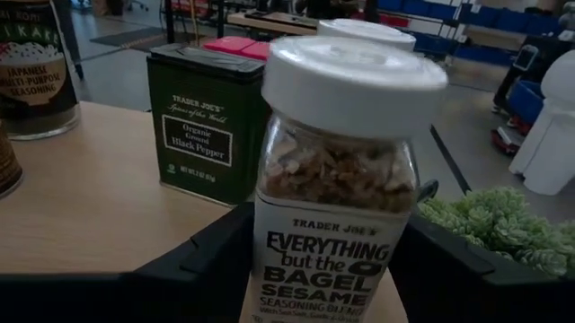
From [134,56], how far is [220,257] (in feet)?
13.006

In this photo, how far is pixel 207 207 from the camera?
0.174 meters

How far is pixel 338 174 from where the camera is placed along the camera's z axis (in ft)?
0.225

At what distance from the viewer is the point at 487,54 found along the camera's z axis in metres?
4.229

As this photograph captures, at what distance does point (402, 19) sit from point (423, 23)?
0.330m

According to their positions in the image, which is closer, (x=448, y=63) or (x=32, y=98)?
(x=32, y=98)

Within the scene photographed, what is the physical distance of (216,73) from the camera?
14.0 cm

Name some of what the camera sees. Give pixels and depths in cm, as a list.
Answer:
- dark green pepper tin [206, 121]: 15.5 cm

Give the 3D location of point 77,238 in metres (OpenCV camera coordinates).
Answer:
(-0.106, 0.038, 0.144)

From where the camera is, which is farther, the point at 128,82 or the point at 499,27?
the point at 499,27

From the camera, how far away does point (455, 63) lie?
14.807 feet

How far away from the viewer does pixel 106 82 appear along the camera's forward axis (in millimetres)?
2659

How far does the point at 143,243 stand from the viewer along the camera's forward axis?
0.146 meters

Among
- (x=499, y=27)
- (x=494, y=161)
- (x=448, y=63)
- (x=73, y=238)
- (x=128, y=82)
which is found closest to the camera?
(x=73, y=238)

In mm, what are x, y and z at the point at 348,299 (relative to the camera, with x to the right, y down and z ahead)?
(17, 41, 87)

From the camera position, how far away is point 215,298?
6.4cm

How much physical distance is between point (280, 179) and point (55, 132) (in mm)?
223
